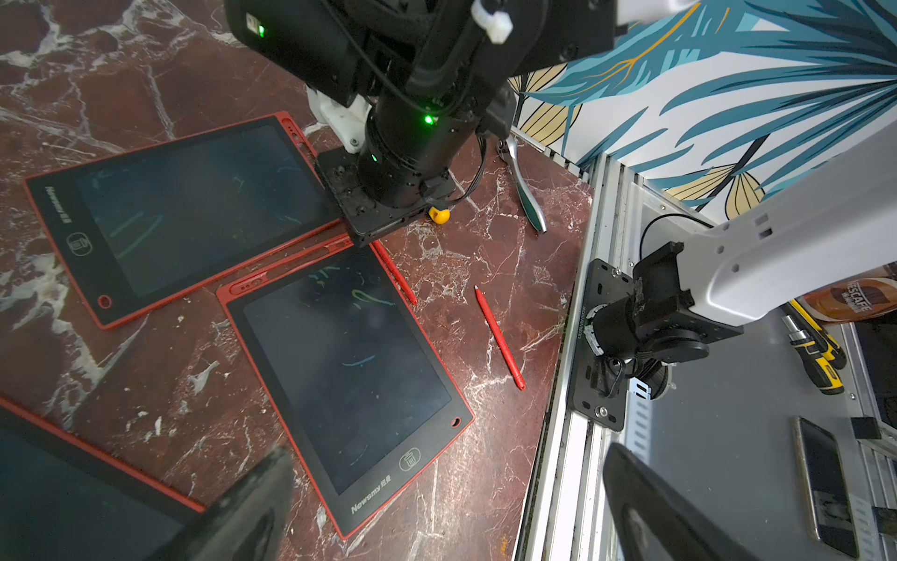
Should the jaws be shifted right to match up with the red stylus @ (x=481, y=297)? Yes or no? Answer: yes
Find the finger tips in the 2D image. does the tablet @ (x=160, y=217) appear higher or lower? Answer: In the 2D image, the tablet @ (x=160, y=217) appears higher than the finger tips.
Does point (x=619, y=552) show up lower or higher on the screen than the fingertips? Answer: In the photo, point (x=619, y=552) appears lower than the fingertips.
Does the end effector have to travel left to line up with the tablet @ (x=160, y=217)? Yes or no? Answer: yes
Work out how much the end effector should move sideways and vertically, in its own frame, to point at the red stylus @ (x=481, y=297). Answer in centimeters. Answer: Move the gripper 4.0 centimeters to the right and 9.4 centimeters down.
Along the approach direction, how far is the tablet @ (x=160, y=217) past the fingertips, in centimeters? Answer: Looks like 21.4 centimeters.
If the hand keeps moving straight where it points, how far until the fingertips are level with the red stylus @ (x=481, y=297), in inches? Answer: 10.0 inches along the approach axis.
